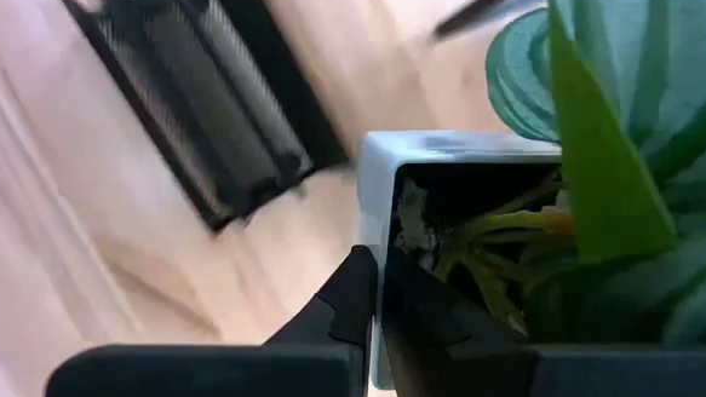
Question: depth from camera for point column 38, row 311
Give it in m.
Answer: Close to 0.273 m.

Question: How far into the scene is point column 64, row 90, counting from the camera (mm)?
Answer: Roughly 266 mm.

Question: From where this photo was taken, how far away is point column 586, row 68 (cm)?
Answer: The camera is 7.6 cm from point column 586, row 68.

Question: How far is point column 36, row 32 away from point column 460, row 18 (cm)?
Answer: Just about 31.3 cm.

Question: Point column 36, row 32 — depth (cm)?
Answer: About 26.0 cm from the camera.

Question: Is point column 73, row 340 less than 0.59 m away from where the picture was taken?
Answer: Yes

